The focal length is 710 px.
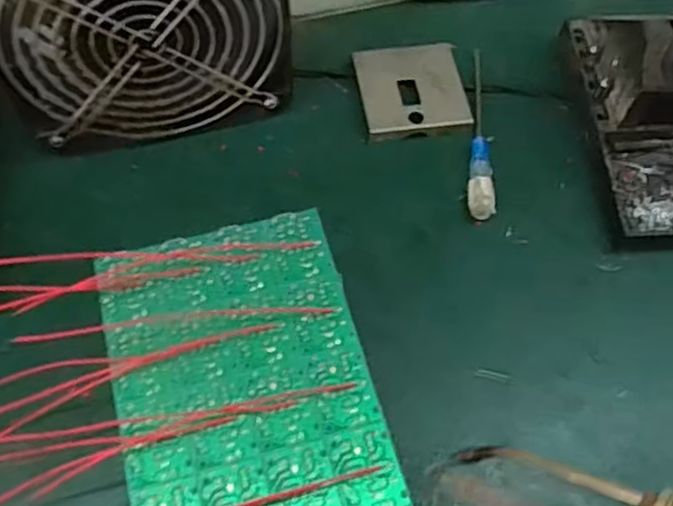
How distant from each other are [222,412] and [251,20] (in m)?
0.199

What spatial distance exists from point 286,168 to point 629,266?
0.201 m

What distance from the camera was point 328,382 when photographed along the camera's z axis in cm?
29.6

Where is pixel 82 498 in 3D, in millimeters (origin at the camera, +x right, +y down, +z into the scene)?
(-114, 110, 321)

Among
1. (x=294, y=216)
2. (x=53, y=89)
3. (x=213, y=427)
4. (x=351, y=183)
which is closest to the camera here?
(x=213, y=427)

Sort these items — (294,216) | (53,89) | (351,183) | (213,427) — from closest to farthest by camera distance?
(213,427)
(294,216)
(53,89)
(351,183)

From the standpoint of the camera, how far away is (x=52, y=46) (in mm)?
348

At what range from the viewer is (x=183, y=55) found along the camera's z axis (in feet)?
1.229

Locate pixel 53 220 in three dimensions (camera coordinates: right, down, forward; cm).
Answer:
(-15.6, -1.8, 39.5)

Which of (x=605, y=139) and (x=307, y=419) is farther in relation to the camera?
(x=605, y=139)

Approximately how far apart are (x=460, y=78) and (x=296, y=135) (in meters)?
0.109

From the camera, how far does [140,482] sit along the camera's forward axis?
0.272m

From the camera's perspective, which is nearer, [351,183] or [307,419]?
[307,419]

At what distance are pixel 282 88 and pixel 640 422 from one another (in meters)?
0.267

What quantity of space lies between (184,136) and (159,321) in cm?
15.7

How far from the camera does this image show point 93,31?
34.7 centimetres

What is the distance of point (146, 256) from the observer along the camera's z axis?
0.322 metres

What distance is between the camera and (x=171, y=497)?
27.0 cm

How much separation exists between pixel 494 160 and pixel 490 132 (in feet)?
0.068

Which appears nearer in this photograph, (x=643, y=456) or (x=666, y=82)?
(x=643, y=456)

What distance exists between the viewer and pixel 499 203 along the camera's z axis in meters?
0.409

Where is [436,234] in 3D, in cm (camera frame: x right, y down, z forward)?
(5.6, -1.0, 39.7)

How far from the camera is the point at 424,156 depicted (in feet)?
1.382
